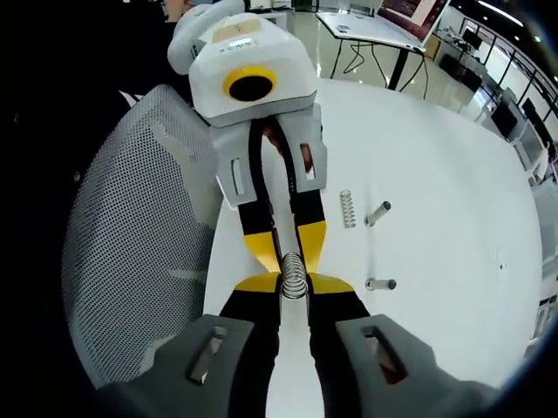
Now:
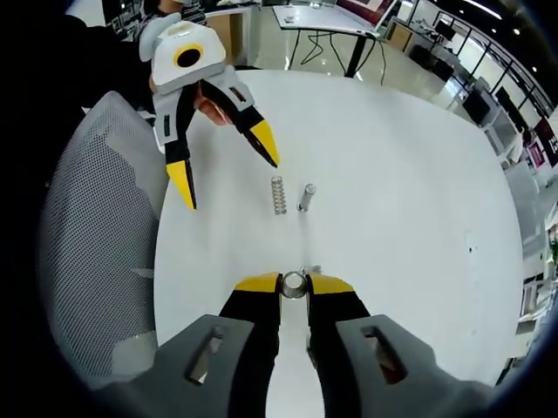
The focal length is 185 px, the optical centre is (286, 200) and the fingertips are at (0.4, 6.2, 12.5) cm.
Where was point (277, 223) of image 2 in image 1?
[346, 237]
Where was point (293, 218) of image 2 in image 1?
[361, 232]
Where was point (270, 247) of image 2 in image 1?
[339, 260]
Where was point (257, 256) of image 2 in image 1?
[326, 267]
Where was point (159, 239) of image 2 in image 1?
[215, 246]
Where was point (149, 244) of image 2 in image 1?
[202, 248]
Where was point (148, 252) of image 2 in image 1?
[200, 256]
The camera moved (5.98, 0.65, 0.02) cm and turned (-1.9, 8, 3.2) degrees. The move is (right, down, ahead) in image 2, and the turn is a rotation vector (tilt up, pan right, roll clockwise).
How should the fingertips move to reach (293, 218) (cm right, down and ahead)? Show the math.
In image 1: (361, 232)
Lens distortion: too large to triangulate
Estimated depth ≈ 24.7 cm
Right of the camera = (x − centre x) × depth ÷ focal length = (293 − 286) × 24.7 ÷ 185 = 0.9 cm
Down from the camera = (y − centre y) × depth ÷ focal length = (218 − 200) × 24.7 ÷ 185 = 2.4 cm
Offset = (right, down, depth) − fingertips = (0.9, 2.4, 24.7) − (0.4, 6.2, 12.5) = (0.5, -3.8, 12.2) cm
Would the fingertips close on that exact spot? no
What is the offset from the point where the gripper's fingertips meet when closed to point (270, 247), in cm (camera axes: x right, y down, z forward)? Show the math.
In image 1: (339, 260)
Lens distortion: too large to triangulate
Estimated depth ≈ 22.7 cm
Right of the camera = (x − centre x) × depth ÷ focal length = (270 − 286) × 22.7 ÷ 185 = -2.0 cm
Down from the camera = (y − centre y) × depth ÷ focal length = (247 − 200) × 22.7 ÷ 185 = 5.8 cm
Offset = (right, down, depth) − fingertips = (-2.0, 5.8, 22.7) − (0.4, 6.2, 12.5) = (-2.4, -0.4, 10.2) cm
Would the fingertips close on that exact spot? no
